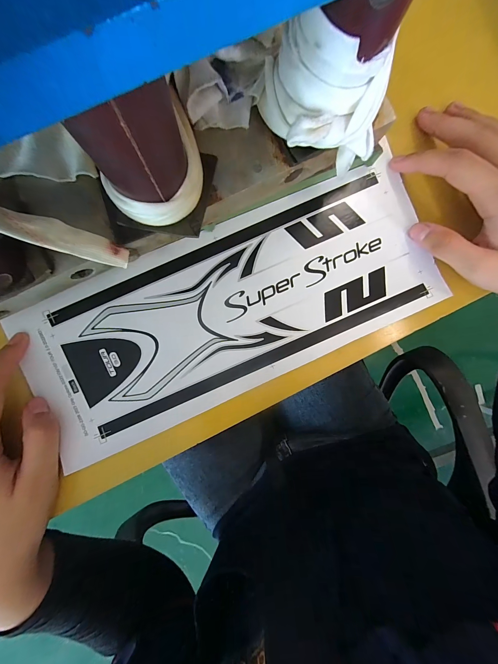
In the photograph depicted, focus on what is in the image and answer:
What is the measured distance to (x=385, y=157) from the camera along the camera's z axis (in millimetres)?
205

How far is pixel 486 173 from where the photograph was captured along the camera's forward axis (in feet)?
0.565

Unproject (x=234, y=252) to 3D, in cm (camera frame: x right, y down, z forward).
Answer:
(-1.1, -6.1, 19.9)

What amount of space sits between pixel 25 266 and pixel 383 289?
0.239 meters

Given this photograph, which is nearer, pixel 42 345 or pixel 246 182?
pixel 246 182

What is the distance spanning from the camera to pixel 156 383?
0.636ft

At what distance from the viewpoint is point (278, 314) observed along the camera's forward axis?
201mm

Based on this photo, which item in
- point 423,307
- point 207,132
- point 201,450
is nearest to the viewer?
point 207,132

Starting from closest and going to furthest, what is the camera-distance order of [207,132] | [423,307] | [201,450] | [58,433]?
1. [207,132]
2. [58,433]
3. [423,307]
4. [201,450]

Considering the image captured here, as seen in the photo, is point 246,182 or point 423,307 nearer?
point 246,182

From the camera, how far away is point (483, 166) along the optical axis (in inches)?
6.76

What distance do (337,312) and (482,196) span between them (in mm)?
121

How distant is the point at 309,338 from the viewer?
200mm

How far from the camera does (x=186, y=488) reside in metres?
0.436

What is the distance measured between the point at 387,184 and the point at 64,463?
322 mm

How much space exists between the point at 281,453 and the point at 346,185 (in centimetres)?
37.2

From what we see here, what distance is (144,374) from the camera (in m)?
0.193

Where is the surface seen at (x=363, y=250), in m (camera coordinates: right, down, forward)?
(0.090, -0.064, 0.205)

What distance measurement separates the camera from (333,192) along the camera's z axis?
20.4 cm

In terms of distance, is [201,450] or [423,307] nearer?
[423,307]

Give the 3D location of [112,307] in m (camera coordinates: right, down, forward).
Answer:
(-0.102, -0.018, 0.193)

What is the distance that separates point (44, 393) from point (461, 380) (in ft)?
1.702

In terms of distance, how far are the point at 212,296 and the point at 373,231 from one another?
0.137 metres
